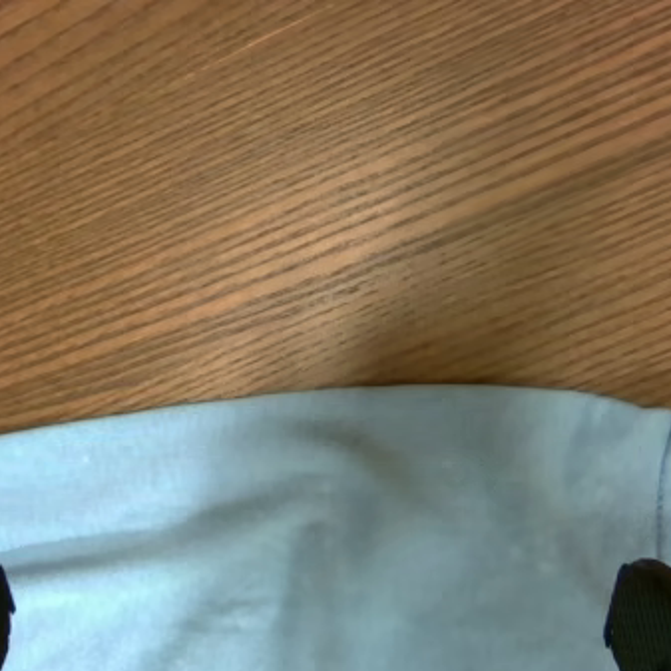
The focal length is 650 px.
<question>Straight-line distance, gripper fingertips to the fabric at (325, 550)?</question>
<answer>approx 13.5 cm</answer>
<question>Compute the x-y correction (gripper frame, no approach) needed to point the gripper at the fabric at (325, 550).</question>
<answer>right 0.5 cm; down 8.4 cm</answer>
